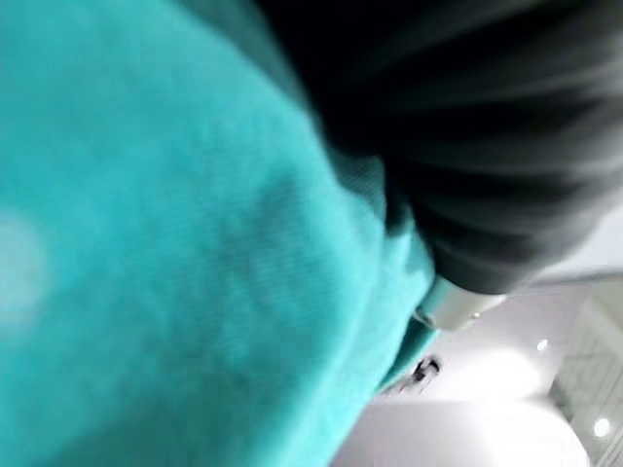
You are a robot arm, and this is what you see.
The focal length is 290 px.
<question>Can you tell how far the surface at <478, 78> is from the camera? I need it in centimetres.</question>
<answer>5.3 cm</answer>
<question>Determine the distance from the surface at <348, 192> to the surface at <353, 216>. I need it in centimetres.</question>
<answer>0.5 cm</answer>
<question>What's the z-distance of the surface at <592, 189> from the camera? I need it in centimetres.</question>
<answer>6.4 cm</answer>
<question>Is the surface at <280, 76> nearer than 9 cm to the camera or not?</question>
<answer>yes</answer>
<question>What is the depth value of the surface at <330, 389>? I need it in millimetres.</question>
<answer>69 mm</answer>
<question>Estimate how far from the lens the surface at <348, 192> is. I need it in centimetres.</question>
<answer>6.2 cm</answer>
